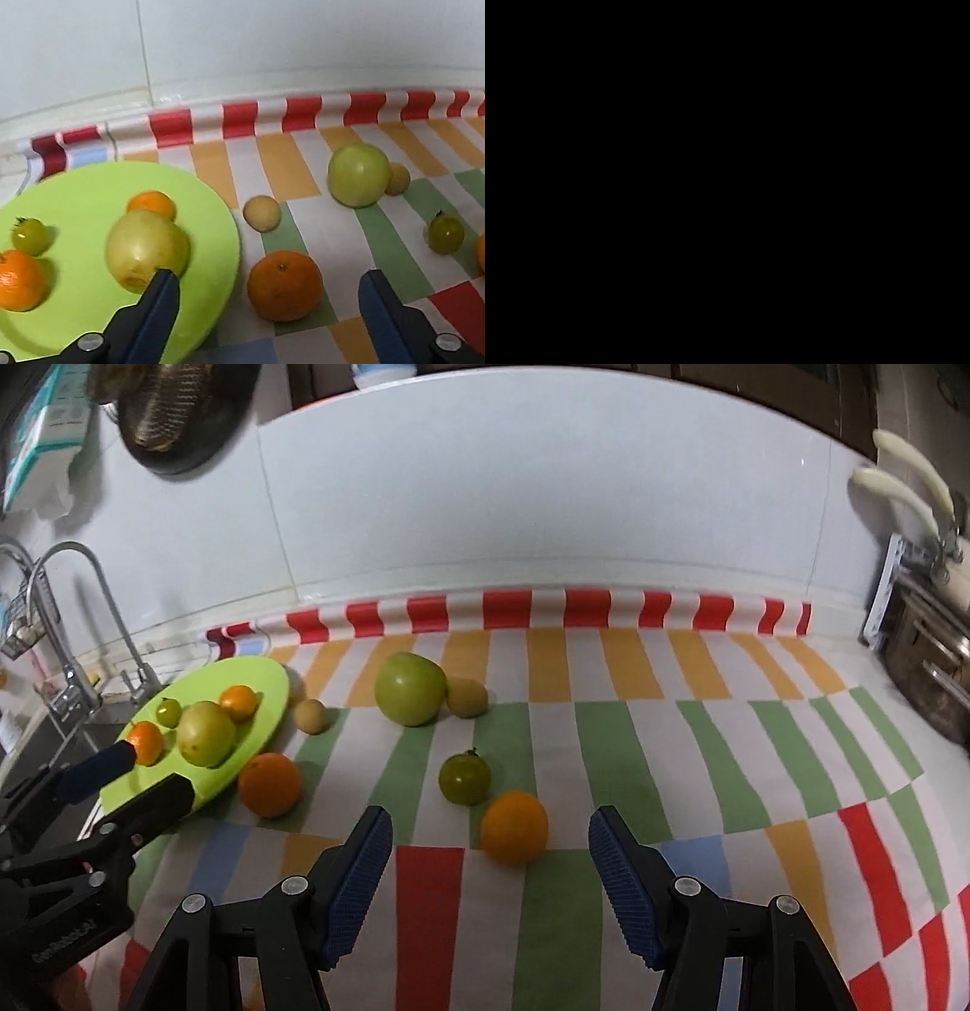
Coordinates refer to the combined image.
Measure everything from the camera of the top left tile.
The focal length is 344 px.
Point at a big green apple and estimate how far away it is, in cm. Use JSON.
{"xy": [357, 173], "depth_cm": 24.2}
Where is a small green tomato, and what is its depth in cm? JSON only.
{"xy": [30, 236], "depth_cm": 20.0}
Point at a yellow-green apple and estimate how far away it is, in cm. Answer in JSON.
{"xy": [145, 248], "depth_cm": 17.3}
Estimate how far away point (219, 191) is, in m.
0.281
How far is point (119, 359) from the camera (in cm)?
6.8
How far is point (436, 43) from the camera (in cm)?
35.5
